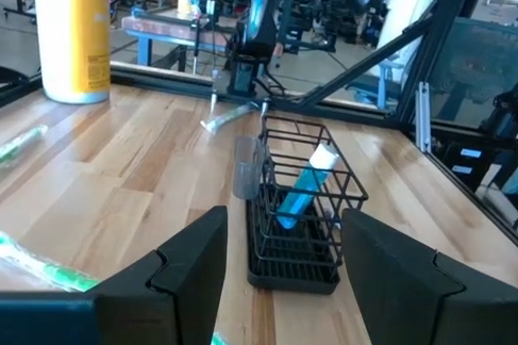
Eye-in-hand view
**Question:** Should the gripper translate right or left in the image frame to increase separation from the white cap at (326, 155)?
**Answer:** left

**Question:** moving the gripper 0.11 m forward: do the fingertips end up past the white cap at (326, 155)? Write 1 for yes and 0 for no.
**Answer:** 0

